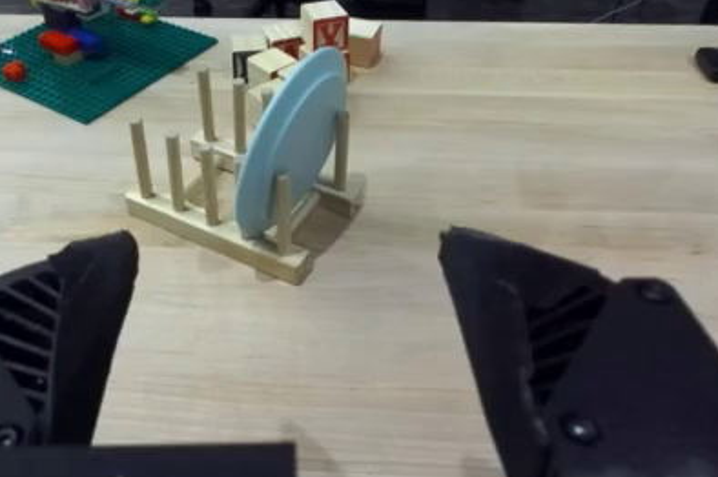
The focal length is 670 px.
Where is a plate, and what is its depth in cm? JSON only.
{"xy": [290, 144], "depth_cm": 34.1}
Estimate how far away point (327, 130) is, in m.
0.379
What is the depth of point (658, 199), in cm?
43.4
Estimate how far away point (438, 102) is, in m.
0.527
